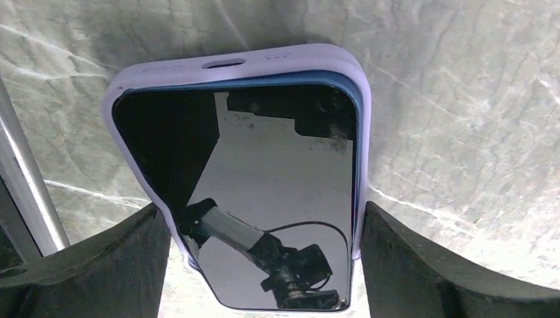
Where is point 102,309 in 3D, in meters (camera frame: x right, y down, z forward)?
(-0.043, 0.036, 0.088)

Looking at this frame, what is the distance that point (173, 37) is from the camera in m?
0.10

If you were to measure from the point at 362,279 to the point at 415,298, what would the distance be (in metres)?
0.14

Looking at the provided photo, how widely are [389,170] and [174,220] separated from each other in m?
0.09

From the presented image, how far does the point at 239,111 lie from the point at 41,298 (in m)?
0.06

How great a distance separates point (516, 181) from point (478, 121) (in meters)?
0.05

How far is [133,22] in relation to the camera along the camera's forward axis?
0.315 feet

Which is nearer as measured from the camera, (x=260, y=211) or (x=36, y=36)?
(x=36, y=36)

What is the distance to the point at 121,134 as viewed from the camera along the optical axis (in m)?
0.11

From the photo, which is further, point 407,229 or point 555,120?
point 555,120

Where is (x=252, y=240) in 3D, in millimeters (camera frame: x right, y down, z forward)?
(-10, 31, 140)

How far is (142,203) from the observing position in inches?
5.88

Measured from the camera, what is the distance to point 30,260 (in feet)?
0.50

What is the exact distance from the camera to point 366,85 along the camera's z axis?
10.8cm

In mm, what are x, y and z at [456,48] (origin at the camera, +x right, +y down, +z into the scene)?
(53, -33, 109)

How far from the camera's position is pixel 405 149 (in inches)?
5.44

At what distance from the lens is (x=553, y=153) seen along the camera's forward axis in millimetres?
147

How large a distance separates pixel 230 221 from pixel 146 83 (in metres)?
0.06

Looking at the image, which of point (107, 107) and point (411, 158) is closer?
point (107, 107)

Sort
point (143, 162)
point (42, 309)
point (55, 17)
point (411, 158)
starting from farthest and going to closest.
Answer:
point (411, 158), point (143, 162), point (55, 17), point (42, 309)

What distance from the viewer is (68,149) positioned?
12.5cm

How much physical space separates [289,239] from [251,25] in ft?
0.26

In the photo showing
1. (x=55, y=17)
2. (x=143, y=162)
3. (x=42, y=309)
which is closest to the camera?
(x=42, y=309)
